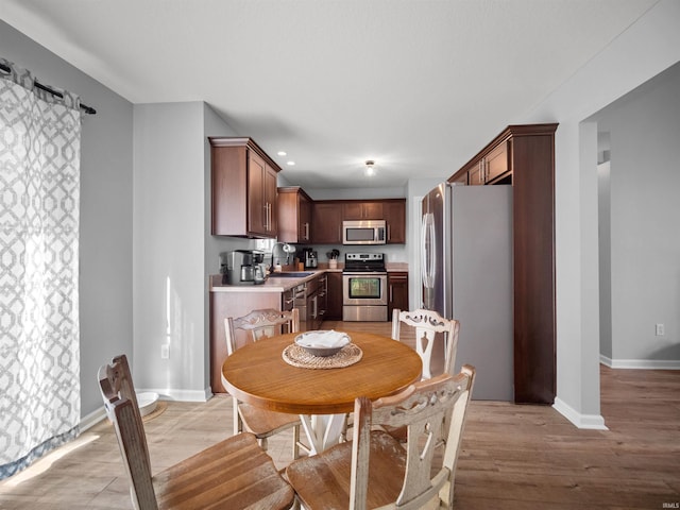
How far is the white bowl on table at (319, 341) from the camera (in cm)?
133.0
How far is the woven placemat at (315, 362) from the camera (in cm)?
129.9
